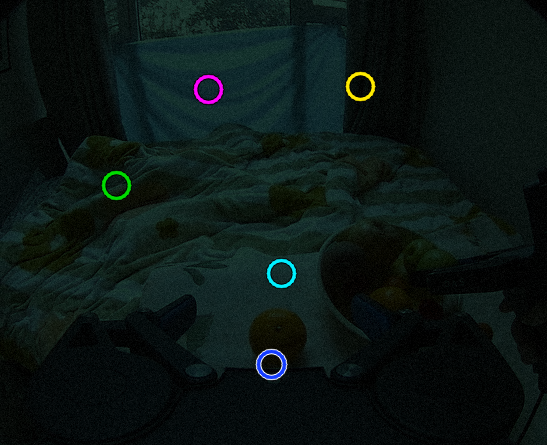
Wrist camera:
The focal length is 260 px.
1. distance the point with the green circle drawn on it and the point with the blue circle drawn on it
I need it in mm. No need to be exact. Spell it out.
Eight hundred twenty-six millimetres
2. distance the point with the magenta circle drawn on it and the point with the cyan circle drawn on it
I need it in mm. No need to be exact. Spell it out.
One thousand two hundred eighty-nine millimetres
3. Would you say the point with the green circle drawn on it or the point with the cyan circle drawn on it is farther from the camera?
The point with the green circle drawn on it
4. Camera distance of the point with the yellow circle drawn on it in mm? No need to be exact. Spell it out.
One thousand one hundred forty-six millimetres
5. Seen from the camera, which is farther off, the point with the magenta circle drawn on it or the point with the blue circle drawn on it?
The point with the magenta circle drawn on it
